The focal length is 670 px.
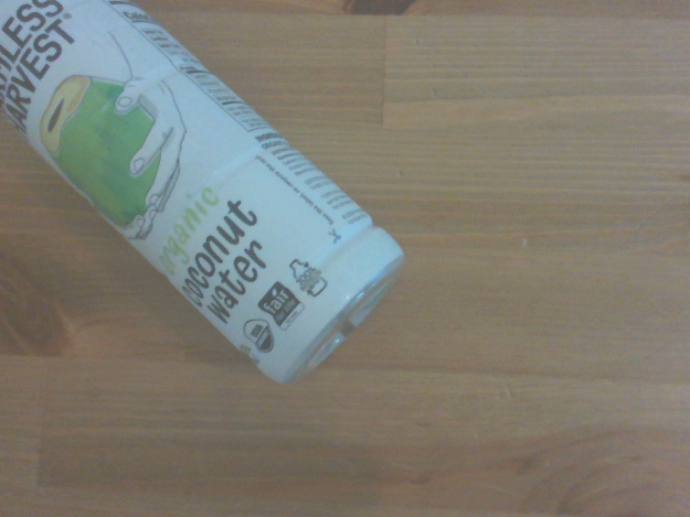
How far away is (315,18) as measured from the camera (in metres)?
0.27

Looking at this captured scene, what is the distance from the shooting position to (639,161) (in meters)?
0.25

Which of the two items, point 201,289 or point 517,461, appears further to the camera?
point 517,461

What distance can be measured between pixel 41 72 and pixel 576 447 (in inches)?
8.63

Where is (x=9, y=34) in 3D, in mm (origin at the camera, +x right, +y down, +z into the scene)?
(-106, -71, 214)

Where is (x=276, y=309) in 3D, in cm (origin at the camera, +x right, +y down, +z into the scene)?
(-2.0, 1.5, 19.3)

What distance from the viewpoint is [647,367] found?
0.24 m

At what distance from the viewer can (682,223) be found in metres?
0.25

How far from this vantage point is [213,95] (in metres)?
0.21

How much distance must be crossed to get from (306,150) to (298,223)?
0.07m

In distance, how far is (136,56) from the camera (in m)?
0.21

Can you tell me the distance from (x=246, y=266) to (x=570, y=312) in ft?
0.41

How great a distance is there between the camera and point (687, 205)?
0.824ft

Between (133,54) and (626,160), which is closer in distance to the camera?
(133,54)

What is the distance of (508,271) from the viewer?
25.0 cm

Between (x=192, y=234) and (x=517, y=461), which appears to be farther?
(x=517, y=461)

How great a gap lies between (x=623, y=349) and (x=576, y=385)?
0.070ft

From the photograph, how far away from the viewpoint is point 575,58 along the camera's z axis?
0.26 meters

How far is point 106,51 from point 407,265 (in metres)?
0.13

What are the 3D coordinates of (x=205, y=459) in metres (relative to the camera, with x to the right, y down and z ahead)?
(-0.051, 0.074, 0.245)

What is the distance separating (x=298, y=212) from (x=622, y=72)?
0.484 feet
